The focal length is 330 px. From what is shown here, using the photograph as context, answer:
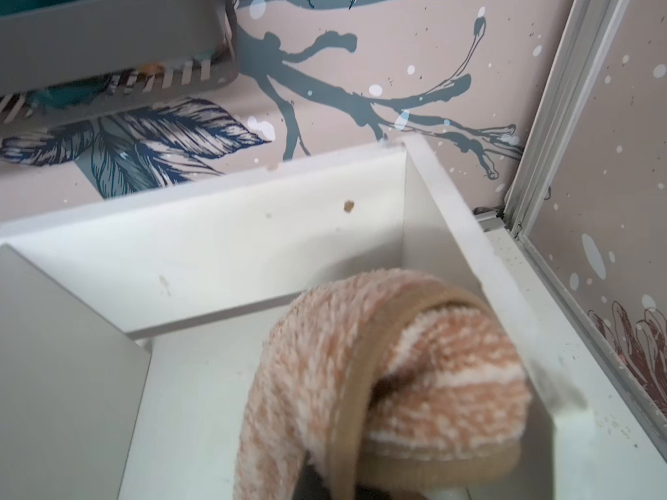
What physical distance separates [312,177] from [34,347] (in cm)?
14.3

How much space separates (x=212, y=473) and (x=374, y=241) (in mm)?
149

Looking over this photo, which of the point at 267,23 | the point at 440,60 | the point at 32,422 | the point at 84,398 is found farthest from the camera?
the point at 440,60

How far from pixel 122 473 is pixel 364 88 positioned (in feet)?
1.425

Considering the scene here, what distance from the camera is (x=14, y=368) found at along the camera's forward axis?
0.137 metres

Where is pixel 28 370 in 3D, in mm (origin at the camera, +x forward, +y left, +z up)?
(143, 132, -49)

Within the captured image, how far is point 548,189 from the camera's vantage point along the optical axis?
52.8 cm

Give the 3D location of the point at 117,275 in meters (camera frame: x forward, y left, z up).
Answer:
(0.170, 0.111, -0.012)

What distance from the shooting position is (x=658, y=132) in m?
0.348

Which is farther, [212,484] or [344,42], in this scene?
[344,42]

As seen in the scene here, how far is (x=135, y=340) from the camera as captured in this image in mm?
223

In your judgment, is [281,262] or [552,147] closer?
[281,262]

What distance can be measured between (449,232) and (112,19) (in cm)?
21.7

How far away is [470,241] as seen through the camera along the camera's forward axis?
0.111 meters

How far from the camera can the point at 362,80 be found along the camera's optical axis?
1.405 feet

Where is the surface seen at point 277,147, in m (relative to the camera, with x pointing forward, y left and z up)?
(0.471, 0.080, 0.137)

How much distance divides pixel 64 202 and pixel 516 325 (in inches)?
21.78

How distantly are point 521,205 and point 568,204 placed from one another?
80 millimetres

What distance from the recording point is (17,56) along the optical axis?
192mm

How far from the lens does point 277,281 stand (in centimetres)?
19.2

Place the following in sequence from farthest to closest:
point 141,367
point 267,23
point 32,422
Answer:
1. point 267,23
2. point 141,367
3. point 32,422

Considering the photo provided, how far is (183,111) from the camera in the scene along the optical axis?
1.348ft

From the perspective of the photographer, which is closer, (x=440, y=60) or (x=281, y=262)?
(x=281, y=262)
